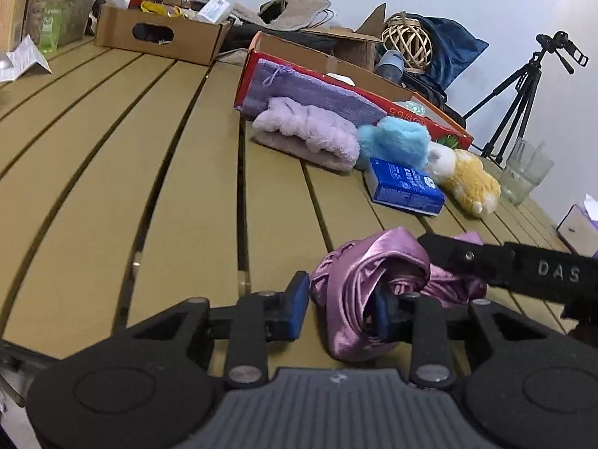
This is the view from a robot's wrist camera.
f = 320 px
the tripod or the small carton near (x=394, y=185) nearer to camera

The small carton.

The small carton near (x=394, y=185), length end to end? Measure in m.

I make the small carton near (x=394, y=185) about 0.084m.

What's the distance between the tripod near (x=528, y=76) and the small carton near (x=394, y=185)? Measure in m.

Looks like 1.089m.

